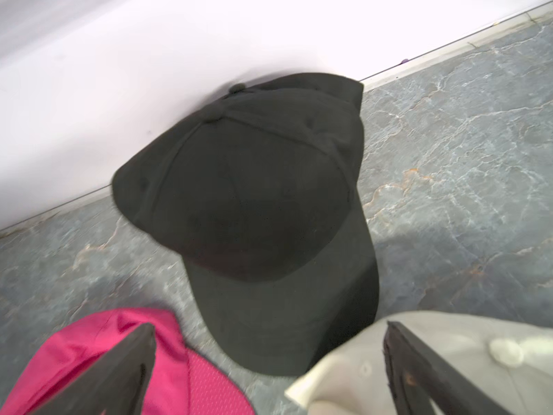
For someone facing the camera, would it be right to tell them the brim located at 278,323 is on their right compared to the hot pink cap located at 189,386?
no
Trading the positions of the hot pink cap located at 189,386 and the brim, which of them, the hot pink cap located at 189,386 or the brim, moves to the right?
the hot pink cap
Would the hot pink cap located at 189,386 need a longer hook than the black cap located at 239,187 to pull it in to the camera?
yes
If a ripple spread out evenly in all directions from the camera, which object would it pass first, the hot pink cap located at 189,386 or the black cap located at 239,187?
the black cap
